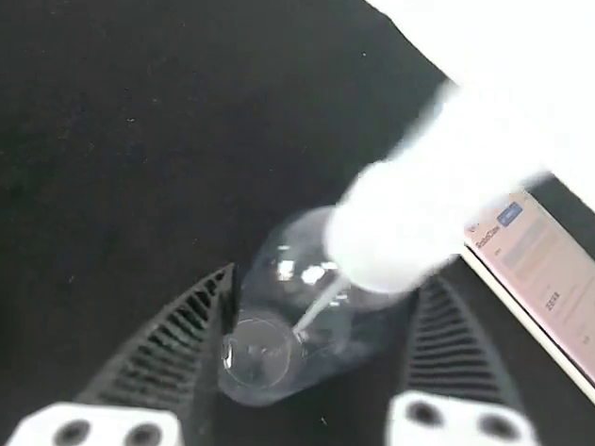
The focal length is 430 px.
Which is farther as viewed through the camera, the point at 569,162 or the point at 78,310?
the point at 569,162

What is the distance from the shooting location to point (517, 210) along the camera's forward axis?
0.261 m

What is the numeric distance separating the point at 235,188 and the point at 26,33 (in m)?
0.132

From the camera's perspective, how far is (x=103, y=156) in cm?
19.5

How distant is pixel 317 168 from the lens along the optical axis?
0.763 ft

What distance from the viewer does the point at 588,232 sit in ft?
0.939

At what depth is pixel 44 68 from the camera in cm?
20.7

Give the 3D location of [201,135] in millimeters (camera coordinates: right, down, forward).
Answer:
(-49, -44, 216)

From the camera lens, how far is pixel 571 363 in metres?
0.223

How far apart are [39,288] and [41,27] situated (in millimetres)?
141

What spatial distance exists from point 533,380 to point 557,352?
2.4 centimetres

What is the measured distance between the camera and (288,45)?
266 millimetres

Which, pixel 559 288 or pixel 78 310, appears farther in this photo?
pixel 559 288

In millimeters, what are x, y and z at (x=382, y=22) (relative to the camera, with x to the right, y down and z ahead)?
(62, -146, 313)

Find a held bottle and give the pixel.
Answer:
[271, 351]

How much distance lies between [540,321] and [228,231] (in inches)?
6.65

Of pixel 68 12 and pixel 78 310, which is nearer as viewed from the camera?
pixel 78 310

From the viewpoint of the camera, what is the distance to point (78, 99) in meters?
0.205
